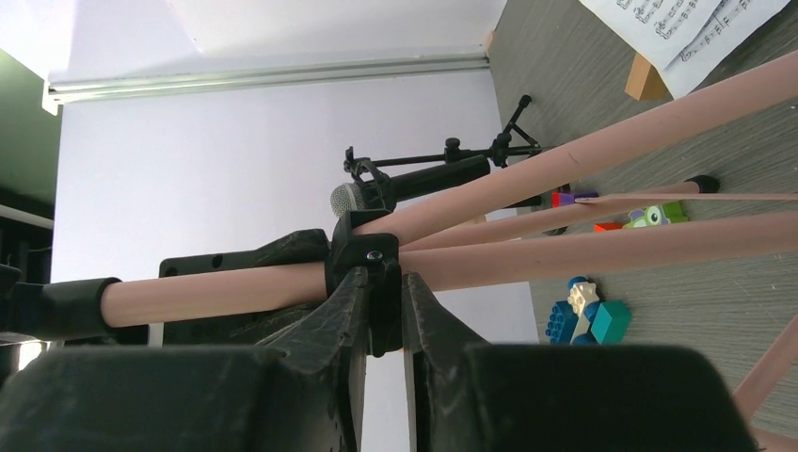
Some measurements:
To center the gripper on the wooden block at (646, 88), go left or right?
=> Right
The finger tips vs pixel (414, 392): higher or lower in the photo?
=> Higher
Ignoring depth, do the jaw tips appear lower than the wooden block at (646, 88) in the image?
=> Yes
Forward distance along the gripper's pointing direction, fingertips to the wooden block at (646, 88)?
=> 0.256 metres
